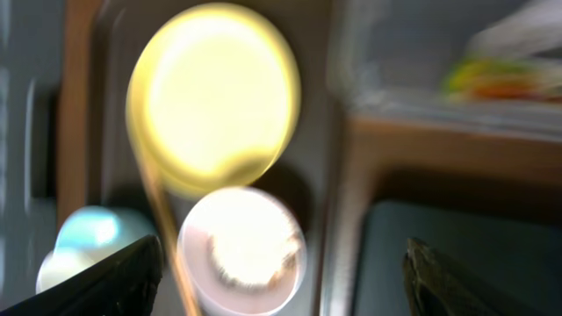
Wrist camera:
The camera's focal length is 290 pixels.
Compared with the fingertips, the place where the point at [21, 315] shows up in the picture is lower.
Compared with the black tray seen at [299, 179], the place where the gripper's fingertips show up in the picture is lower.
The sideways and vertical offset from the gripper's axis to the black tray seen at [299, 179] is 2.0 centimetres to the right and 6.7 centimetres down.
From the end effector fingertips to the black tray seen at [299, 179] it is 19.1 centimetres.
